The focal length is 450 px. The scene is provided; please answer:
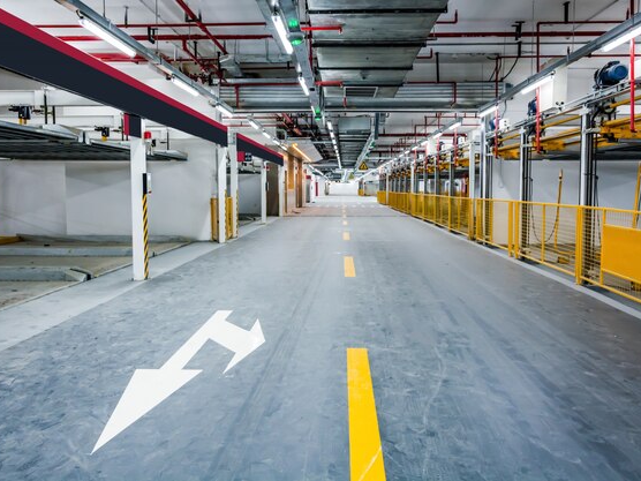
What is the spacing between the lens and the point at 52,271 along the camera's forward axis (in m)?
8.81

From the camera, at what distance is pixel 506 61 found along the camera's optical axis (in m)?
14.4

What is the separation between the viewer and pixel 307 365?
4257 millimetres

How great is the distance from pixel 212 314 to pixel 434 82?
11.9 metres

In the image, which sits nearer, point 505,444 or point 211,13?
point 505,444

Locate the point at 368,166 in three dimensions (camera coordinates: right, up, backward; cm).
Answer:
(602, 925, -5610)

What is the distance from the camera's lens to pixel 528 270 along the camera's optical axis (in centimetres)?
917

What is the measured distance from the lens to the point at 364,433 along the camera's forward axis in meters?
3.04

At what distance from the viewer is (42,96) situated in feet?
34.3

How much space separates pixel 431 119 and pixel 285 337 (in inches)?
834

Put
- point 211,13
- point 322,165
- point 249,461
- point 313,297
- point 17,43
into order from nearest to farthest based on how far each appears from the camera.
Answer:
point 249,461 → point 17,43 → point 313,297 → point 211,13 → point 322,165

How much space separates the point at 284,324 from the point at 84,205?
490 inches

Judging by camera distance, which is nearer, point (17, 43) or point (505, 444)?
point (505, 444)

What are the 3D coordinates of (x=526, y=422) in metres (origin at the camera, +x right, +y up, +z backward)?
(1.47, -1.30, -3.16)

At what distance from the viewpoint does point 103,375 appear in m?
4.08

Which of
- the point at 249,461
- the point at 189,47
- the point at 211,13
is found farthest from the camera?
the point at 189,47

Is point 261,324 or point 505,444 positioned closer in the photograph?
point 505,444

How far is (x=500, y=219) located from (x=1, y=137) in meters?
12.0

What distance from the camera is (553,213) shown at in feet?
43.6

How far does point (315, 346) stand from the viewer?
4752 millimetres

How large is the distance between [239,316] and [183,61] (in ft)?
39.4

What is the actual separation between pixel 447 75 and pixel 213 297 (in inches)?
492

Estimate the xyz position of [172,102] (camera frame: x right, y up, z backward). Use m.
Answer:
(-3.22, 3.01, -9.84)
